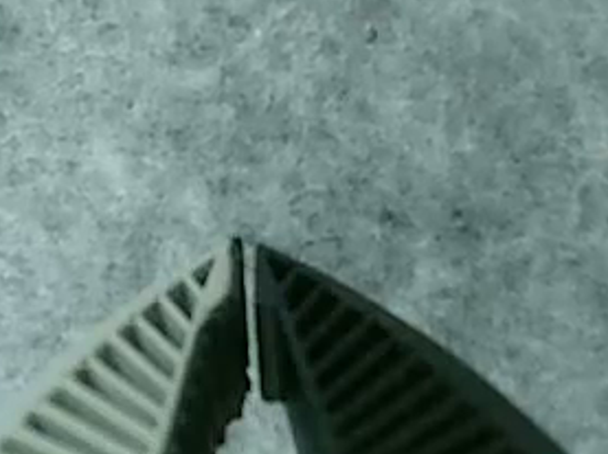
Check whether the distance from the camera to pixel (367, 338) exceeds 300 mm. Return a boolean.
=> False
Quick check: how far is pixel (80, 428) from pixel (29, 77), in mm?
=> Estimated: 66 mm.
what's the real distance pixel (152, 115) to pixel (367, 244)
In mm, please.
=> Close to 38 mm.
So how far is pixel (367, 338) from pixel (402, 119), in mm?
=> Looks like 48 mm.
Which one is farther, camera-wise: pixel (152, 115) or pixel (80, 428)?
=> Pixel (152, 115).
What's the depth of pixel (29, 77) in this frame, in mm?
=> Maybe 147 mm.
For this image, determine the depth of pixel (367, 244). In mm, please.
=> Approximately 150 mm.
